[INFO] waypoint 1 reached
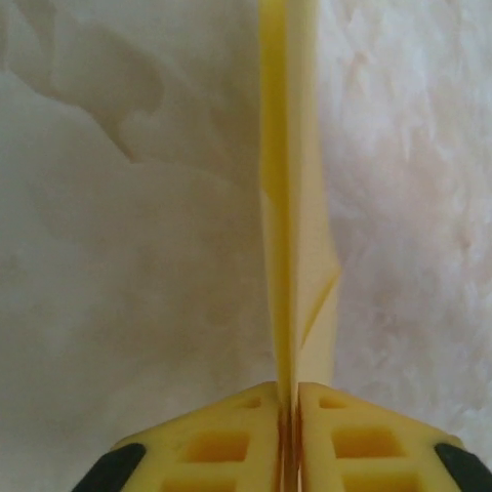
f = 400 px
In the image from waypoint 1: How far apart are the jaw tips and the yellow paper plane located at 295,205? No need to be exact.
About 8 centimeters.
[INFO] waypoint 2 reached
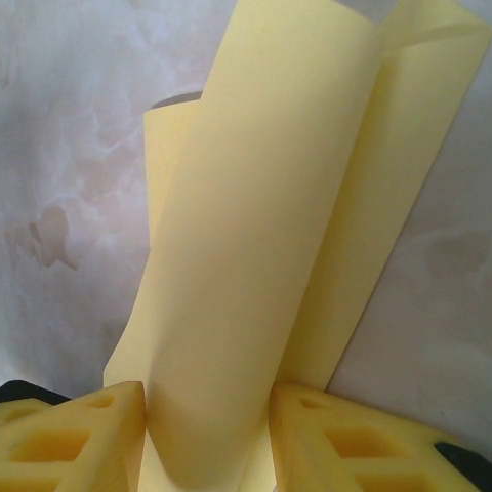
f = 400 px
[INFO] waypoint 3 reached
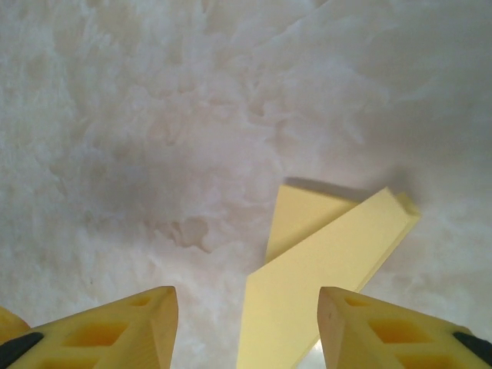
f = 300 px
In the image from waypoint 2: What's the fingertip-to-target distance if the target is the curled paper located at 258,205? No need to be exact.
About 5 centimeters.
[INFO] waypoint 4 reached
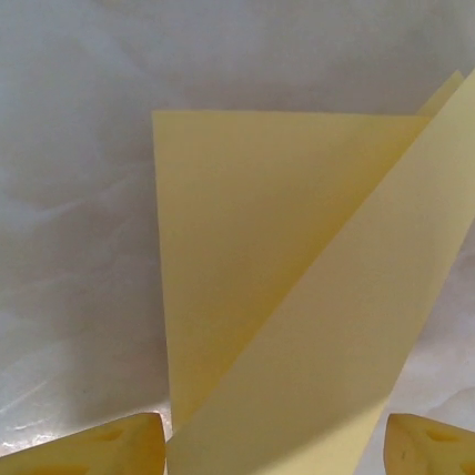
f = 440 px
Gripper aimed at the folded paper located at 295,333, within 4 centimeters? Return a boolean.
True
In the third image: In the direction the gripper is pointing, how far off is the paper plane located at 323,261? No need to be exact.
About 7 centimeters.
